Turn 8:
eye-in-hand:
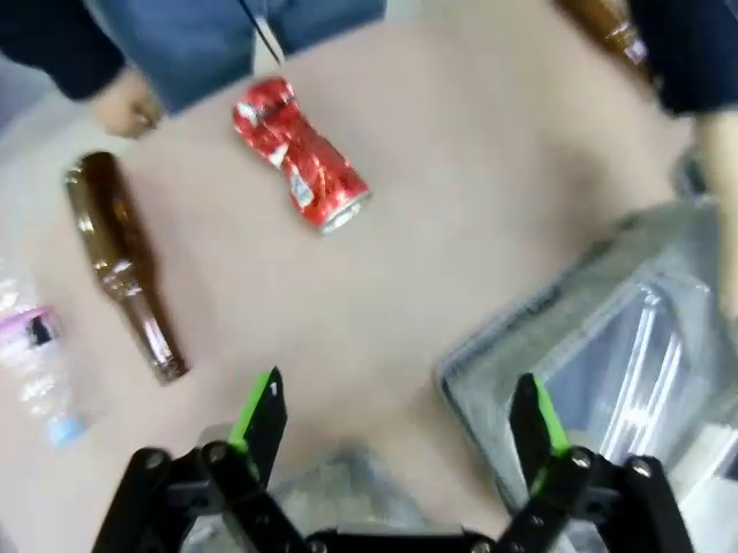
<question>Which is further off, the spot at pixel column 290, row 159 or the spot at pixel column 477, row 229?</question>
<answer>the spot at pixel column 477, row 229</answer>
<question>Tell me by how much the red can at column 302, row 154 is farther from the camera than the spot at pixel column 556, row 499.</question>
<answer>about 228 millimeters</answer>
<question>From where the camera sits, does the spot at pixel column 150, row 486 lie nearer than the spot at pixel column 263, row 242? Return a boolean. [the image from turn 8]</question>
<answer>true</answer>
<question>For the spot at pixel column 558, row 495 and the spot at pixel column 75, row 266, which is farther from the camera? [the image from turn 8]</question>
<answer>the spot at pixel column 75, row 266</answer>
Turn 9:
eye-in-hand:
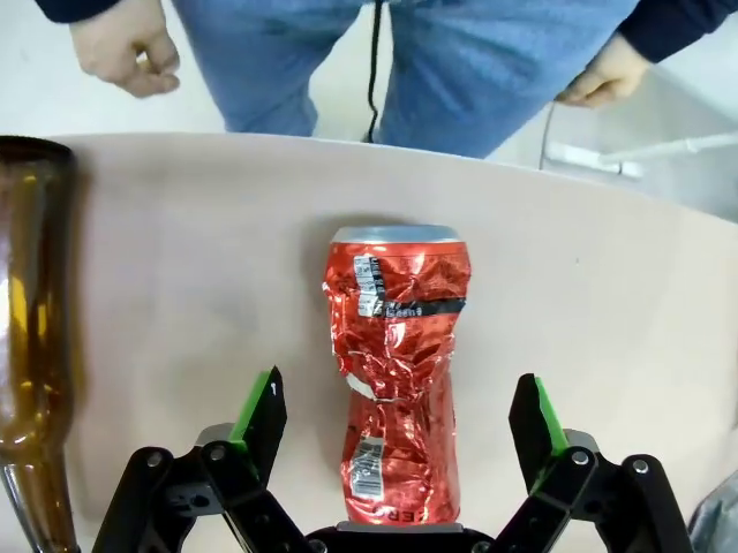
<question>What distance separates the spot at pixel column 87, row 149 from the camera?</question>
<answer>about 156 millimeters</answer>
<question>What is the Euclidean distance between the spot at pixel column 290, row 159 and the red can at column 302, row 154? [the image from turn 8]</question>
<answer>about 11 millimeters</answer>
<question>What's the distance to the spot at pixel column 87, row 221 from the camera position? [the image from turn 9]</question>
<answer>about 156 millimeters</answer>
